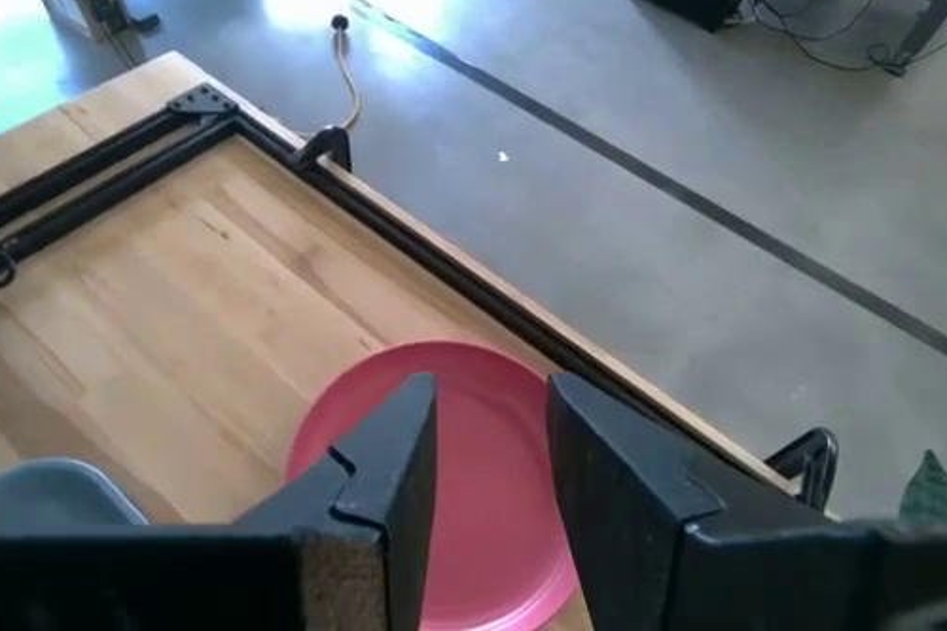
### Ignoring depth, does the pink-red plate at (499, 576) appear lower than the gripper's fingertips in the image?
yes

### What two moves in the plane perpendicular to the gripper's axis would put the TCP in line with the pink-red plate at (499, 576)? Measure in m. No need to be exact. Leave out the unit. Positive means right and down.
(0.03, 0.32)

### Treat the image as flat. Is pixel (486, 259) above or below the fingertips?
above

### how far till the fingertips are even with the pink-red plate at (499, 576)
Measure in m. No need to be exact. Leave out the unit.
0.27

